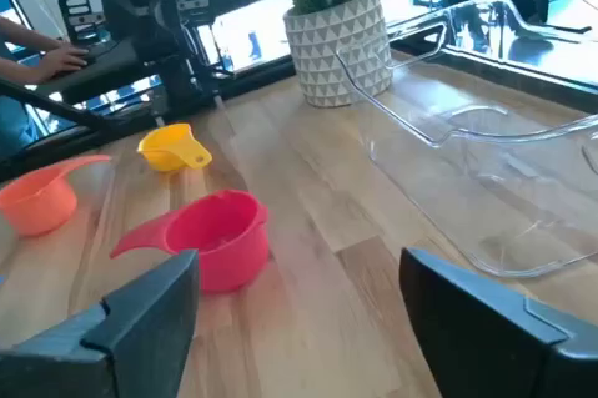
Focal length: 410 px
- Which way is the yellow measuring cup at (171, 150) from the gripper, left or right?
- left
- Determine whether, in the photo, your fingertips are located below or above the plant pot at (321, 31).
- below
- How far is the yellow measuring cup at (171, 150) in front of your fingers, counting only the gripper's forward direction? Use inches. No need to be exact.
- 15 inches
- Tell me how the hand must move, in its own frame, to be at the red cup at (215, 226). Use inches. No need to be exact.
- left 2 inches, then down 4 inches, then forward 9 inches
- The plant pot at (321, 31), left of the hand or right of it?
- right
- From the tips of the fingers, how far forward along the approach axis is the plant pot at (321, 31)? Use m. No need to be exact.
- 0.44 metres
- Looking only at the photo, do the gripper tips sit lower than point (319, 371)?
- no
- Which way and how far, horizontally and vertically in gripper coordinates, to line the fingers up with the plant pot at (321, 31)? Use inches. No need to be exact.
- right 2 inches, then up 3 inches
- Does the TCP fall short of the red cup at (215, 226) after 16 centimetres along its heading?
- yes
